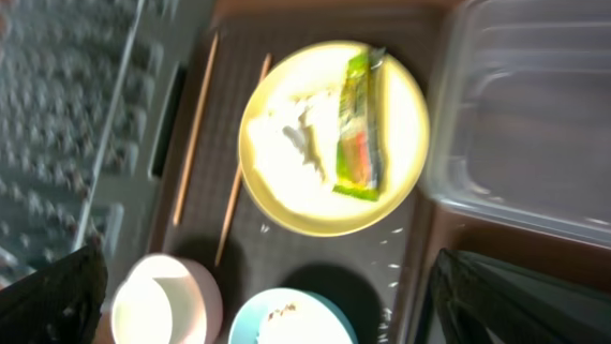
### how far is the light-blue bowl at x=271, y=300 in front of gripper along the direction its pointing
Around 6.5 in.

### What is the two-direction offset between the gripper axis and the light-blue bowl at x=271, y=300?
0.2 in to the right, 7.6 in down.

